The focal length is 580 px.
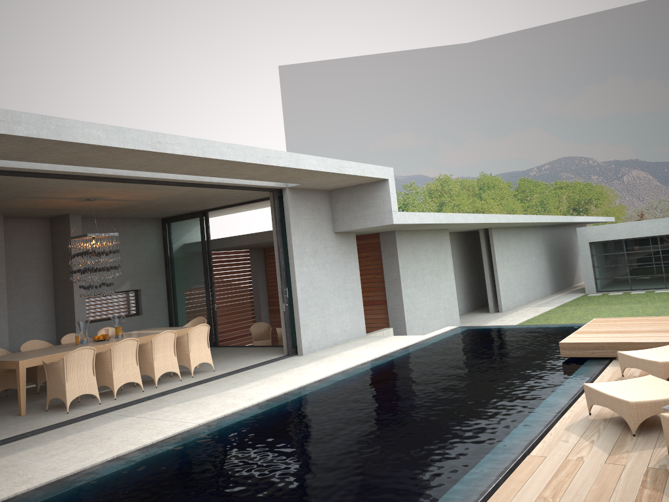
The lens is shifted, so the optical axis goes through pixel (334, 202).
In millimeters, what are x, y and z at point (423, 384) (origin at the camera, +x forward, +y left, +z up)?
(7623, -1169, -2404)

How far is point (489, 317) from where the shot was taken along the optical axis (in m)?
19.1

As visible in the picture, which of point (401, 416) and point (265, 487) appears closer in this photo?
point (265, 487)

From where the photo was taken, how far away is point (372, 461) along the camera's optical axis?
16.1 feet

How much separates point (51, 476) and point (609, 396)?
5.19 metres

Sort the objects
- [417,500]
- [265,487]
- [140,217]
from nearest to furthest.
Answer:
1. [417,500]
2. [265,487]
3. [140,217]

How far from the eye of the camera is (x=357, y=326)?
1270 cm

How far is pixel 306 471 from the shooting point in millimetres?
4864

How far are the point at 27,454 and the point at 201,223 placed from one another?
7973mm

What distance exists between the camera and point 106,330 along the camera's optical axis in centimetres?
4076

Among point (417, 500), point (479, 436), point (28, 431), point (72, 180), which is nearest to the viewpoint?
point (417, 500)

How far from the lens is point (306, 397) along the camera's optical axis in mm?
7603

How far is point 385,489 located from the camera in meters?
4.30

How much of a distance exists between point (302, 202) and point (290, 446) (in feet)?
21.6

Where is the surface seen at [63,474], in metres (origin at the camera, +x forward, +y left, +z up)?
(5.44, 2.55, -2.56)

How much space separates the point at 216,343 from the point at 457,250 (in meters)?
10.9

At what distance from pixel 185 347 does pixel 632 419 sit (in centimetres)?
717

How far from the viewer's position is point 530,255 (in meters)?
23.7

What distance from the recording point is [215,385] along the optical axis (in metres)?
8.97

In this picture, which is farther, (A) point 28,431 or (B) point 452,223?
(B) point 452,223

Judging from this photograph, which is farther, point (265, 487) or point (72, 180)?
point (72, 180)

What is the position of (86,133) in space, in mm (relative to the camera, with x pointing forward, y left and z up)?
(6312, 2710, 752)

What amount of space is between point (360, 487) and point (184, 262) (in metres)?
10.6
